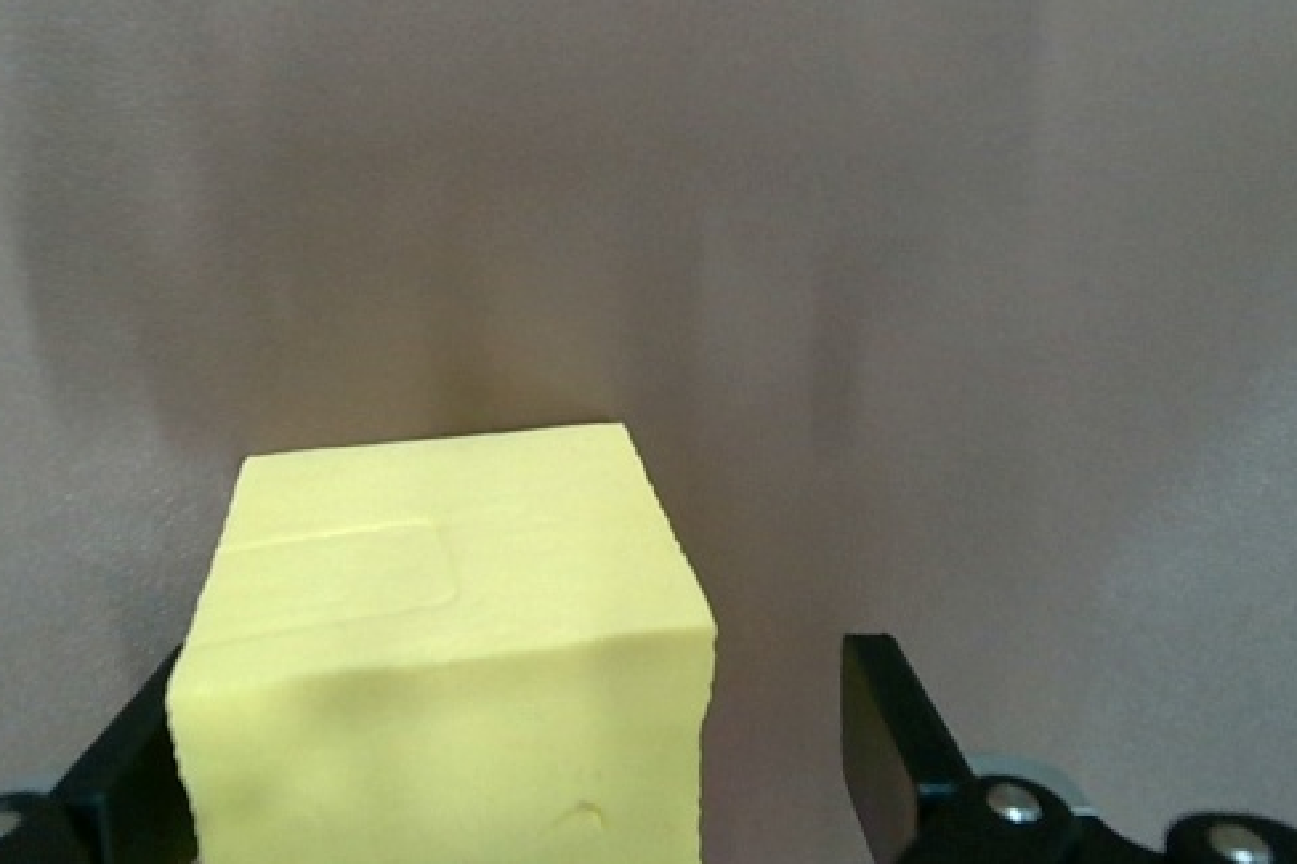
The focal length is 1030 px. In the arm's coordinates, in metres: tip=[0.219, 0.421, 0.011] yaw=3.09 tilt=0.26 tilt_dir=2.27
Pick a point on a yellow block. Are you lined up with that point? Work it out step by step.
Yellow block: pixel (447, 700)
Where the gripper would land: (528, 599)
Offset right in the picture ~ -0.016 m
Offset up in the picture ~ 0.031 m (as if seen from straight overhead; perspective puts the point's pixel below the landing spot)
Picture right, in the arm's axes = (cos(yaw), sin(yaw)) = (cos(3.09), sin(3.09)) = (-0.999, 0.052)
Picture up, in the arm's axes = (-sin(yaw), cos(yaw)) = (-0.052, -0.999)
Move = offset right * picture right + offset up * picture up = -0.016 * (-0.999, 0.052) + 0.031 * (-0.052, -0.999) = (0.014, -0.032) m
Goal = tip + move = (0.219, 0.421) + (0.014, -0.032) = (0.233, 0.389) m
Length of the move = sqrt(0.014**2 + (-0.032)**2) = 0.035 m
Lined up (within 0.02 m)? 0.035 >= 0.02, so no
